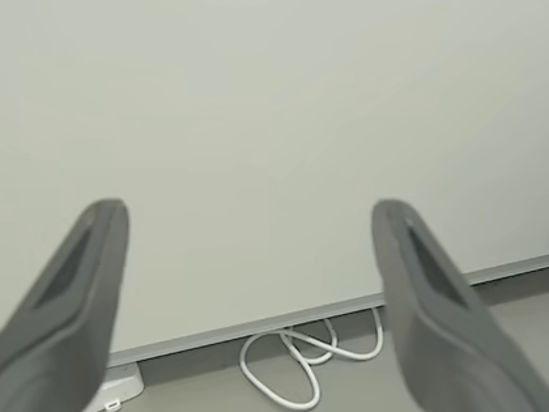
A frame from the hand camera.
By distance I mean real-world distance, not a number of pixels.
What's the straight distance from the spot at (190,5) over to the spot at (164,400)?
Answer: Approx. 0.496 meters.
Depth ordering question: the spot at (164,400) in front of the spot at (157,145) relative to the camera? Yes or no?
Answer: No.
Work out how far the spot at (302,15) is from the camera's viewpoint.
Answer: Approx. 0.657 meters.
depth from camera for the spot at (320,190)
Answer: Approx. 0.750 meters.
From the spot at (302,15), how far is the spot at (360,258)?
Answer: Approx. 0.311 meters.
